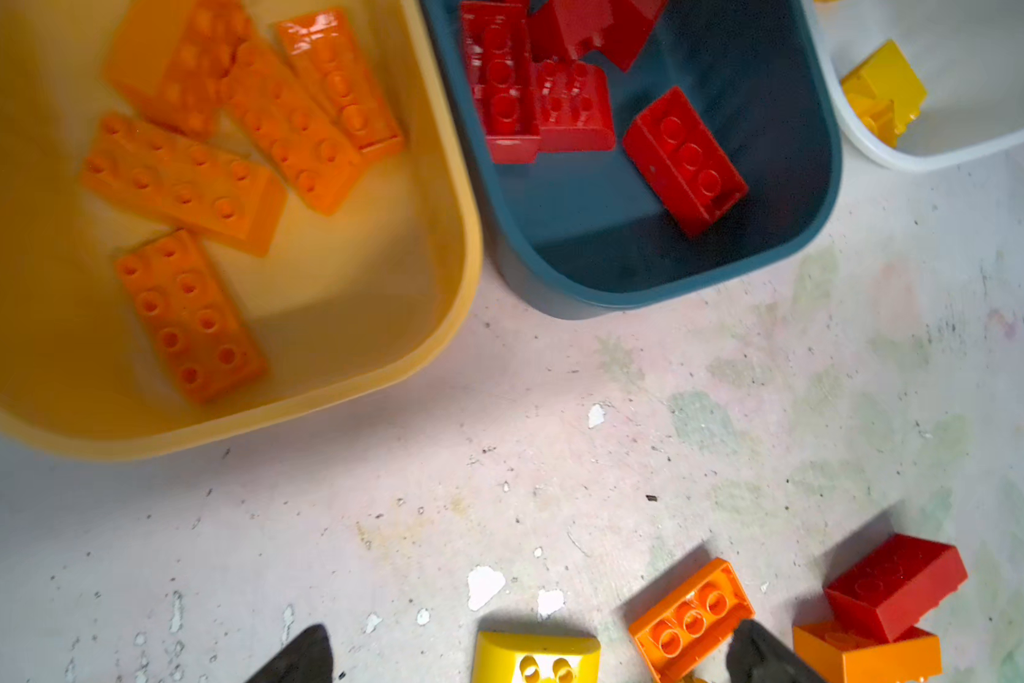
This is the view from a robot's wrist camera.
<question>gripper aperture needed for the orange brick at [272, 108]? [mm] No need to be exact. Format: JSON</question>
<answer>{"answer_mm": 31}</answer>
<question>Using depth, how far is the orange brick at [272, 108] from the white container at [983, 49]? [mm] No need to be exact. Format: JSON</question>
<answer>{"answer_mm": 380}</answer>
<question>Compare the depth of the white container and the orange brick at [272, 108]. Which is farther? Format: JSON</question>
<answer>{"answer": "white container"}</answer>
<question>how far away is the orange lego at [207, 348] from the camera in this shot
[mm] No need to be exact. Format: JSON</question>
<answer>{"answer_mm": 176}</answer>
